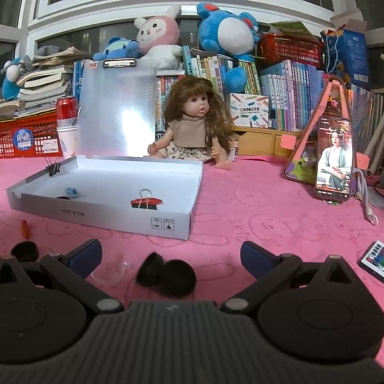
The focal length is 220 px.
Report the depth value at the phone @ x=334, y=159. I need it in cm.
about 36.7 centimeters

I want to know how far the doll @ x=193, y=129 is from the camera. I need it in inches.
about 21.2 inches

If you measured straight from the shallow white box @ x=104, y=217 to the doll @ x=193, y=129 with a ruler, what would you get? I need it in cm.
about 36.0 centimeters

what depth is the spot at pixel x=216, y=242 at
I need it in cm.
about 25.4 centimeters

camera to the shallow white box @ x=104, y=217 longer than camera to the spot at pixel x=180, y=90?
no

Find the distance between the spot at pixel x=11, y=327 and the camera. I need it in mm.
about 34 millimeters

